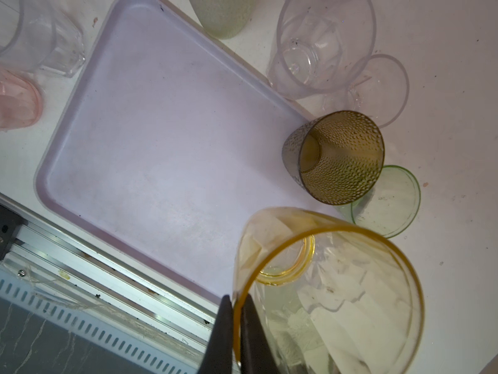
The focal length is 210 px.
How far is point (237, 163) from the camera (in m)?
0.277
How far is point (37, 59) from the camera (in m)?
0.192
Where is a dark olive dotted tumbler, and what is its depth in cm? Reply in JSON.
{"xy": [335, 158], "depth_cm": 24.7}
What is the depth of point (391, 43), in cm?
26.0
